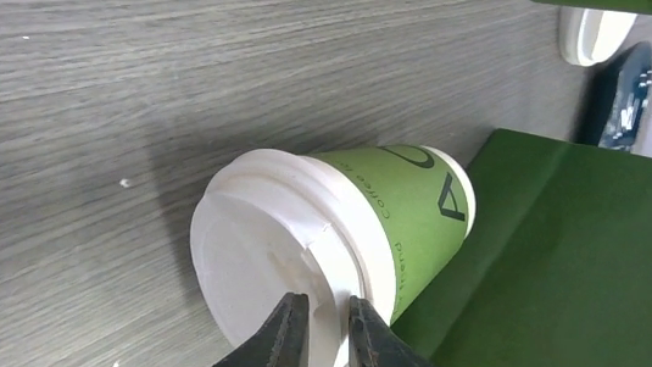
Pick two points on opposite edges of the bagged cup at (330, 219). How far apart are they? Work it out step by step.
True size ~ 10.6 cm
Endpoints: (229, 339), (392, 147)
Size in pixels = sqrt((392 - 229)**2 + (339 - 147)**2) = 252 px
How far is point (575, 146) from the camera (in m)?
0.324
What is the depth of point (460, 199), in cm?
21.1
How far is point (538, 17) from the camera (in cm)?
35.5
